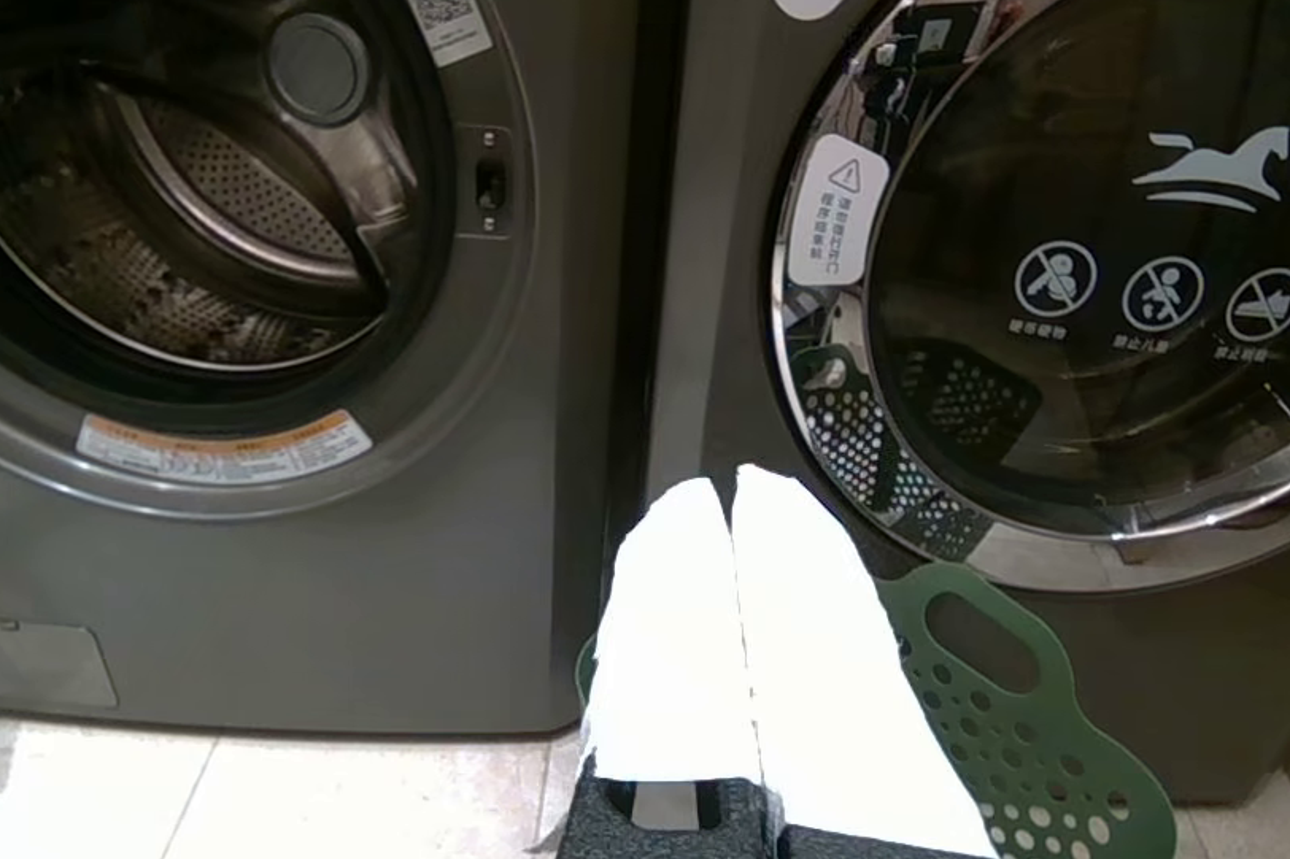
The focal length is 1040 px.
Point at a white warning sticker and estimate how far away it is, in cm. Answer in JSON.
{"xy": [847, 173], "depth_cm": 67.2}
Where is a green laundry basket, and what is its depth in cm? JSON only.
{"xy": [1079, 816], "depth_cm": 77.6}
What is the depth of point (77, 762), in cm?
102.2
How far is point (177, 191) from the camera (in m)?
1.22
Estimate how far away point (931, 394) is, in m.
0.77
